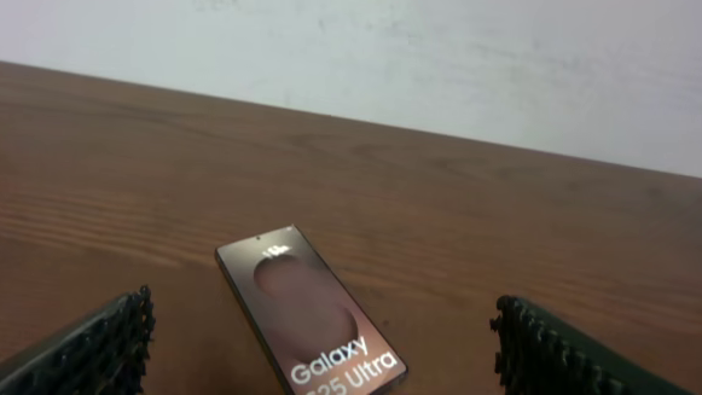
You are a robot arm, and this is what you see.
In the gripper's forward direction, the gap from the tips to the phone at (332,354) measures 11.1 cm.
The up/down move of the end effector in its own frame that lines it up with the phone at (332,354) is 14.7 cm down.
